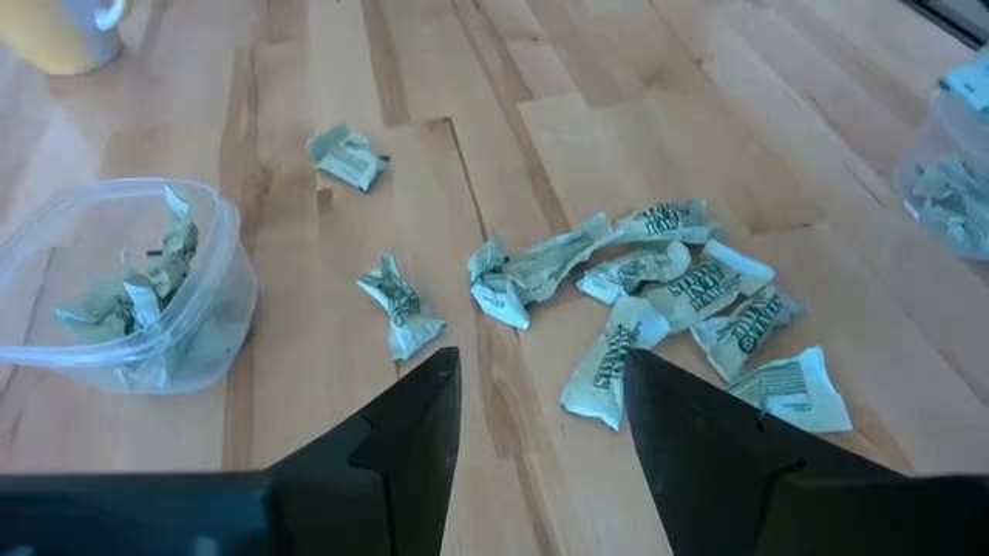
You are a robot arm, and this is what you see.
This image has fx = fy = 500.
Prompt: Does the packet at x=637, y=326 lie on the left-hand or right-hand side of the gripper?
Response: Easy: right.

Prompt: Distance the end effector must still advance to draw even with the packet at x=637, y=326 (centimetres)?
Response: The packet at x=637, y=326 is 10.1 centimetres ahead.

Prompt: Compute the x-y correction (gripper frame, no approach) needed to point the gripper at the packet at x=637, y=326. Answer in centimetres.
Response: Move 4.9 centimetres to the right and 3.6 centimetres down.

